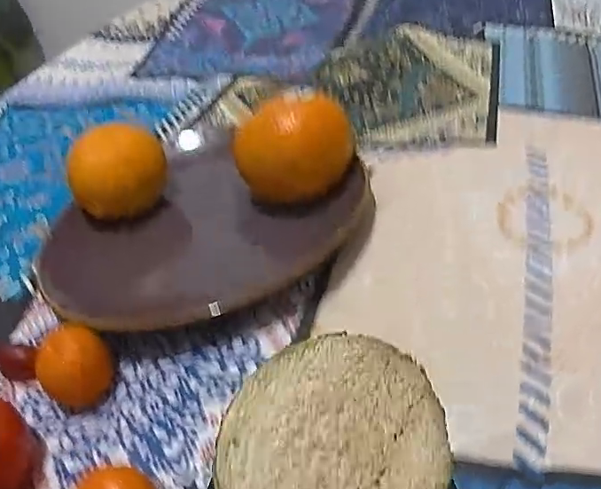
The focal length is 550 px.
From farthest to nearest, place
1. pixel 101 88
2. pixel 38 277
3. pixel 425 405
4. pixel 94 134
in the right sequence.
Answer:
pixel 101 88, pixel 94 134, pixel 38 277, pixel 425 405

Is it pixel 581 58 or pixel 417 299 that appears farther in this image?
pixel 581 58

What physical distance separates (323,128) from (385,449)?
235mm

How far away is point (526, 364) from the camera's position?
214 mm

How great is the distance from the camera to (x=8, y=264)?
0.329 meters

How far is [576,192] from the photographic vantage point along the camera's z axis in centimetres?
29.2

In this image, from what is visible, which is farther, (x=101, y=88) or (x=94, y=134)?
(x=101, y=88)

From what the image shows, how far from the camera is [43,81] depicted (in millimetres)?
561

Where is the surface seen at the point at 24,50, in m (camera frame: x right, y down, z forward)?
(-0.874, -0.653, 1.527)

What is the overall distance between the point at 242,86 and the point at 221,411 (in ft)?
1.151

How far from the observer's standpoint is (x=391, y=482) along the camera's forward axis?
0.233 ft

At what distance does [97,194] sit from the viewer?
32.0cm

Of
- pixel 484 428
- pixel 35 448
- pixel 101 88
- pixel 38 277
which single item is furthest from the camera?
pixel 101 88

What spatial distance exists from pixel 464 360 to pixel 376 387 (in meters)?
0.155

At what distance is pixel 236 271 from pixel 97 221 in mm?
120

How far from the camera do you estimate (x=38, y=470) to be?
0.682 ft

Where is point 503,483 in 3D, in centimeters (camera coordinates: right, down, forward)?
(7.5, 8.6, 17.8)

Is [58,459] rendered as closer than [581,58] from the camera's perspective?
Yes

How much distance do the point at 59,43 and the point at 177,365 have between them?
5.327 ft

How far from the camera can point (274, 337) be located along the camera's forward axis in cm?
24.4

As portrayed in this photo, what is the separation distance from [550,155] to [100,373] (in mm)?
289

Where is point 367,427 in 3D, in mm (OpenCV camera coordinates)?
(10, 26, 75)

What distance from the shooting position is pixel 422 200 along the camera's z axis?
0.306 meters
